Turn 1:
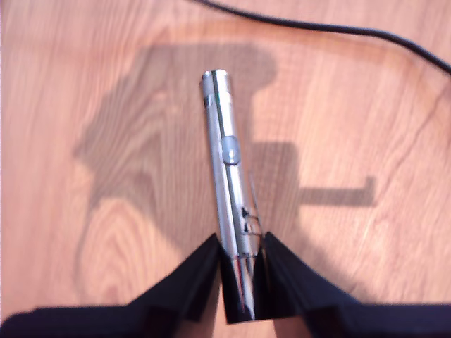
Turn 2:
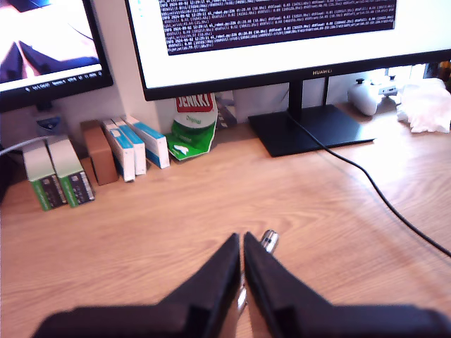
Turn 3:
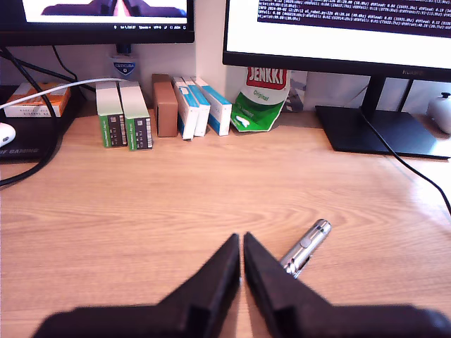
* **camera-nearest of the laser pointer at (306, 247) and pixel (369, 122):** the laser pointer at (306, 247)
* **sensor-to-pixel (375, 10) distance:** 42.8 cm
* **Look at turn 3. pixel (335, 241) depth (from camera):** 31.9 cm
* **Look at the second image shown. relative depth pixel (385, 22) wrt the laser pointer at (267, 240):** 16.1 cm
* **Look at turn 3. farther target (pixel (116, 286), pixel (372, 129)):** pixel (372, 129)
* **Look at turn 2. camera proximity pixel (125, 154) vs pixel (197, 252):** pixel (197, 252)
